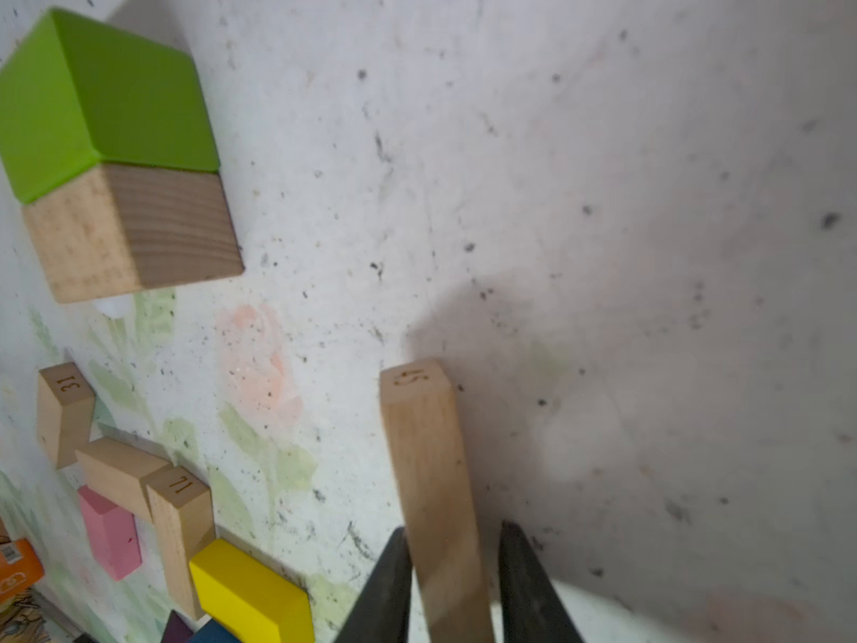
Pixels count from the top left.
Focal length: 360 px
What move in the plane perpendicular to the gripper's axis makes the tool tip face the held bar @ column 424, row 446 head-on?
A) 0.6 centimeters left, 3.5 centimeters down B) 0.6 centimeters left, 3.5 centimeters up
B
